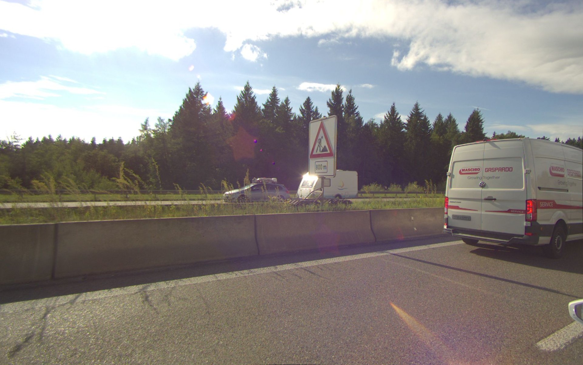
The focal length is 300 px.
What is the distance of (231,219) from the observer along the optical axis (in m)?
6.37

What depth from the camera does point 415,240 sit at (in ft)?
26.1

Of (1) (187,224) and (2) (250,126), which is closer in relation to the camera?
(1) (187,224)

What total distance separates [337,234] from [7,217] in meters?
6.67

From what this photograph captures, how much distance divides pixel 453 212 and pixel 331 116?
3.83 m

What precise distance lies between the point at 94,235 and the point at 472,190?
24.4 feet

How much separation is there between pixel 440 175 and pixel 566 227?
10.5 feet

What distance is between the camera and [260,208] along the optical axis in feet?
26.1

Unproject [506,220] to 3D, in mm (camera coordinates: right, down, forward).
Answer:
(4255, 680, 5974)

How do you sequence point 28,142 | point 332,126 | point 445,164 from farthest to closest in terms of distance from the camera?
point 28,142 → point 332,126 → point 445,164

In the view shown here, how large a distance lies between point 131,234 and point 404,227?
23.9 ft

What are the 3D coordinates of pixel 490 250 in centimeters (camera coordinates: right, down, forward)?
(438, 139, 663)

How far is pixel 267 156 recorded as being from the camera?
71.7m

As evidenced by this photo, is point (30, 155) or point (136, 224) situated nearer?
point (136, 224)

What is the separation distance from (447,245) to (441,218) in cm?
77

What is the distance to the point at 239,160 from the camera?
205 ft

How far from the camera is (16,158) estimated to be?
60.0 metres

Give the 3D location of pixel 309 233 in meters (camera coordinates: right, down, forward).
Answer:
(0.38, 1.14, 7.28)

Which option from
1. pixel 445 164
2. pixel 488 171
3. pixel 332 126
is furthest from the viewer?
pixel 332 126

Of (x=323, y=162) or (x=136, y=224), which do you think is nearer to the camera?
(x=136, y=224)

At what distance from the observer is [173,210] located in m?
6.68

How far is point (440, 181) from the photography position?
7.20 metres

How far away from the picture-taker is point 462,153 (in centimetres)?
674
